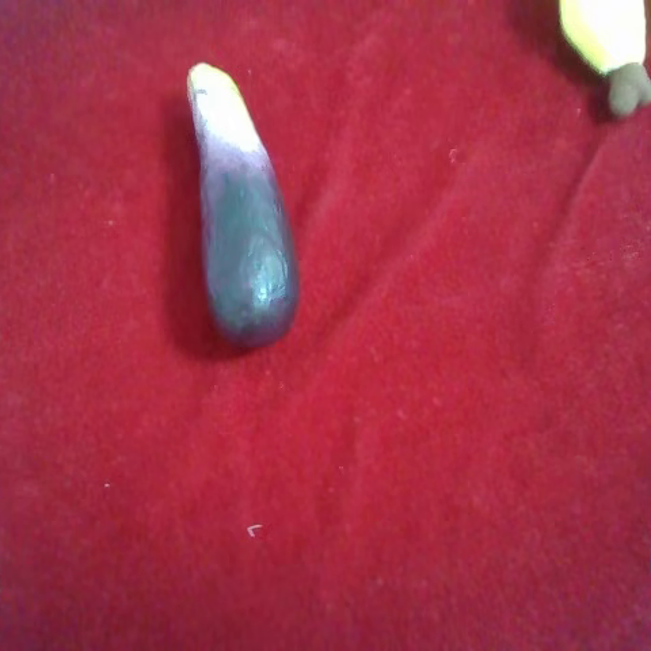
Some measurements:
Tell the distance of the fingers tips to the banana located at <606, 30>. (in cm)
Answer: 40.1
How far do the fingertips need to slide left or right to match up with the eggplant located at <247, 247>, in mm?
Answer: 23 left
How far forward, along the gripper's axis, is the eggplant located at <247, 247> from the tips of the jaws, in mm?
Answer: 242
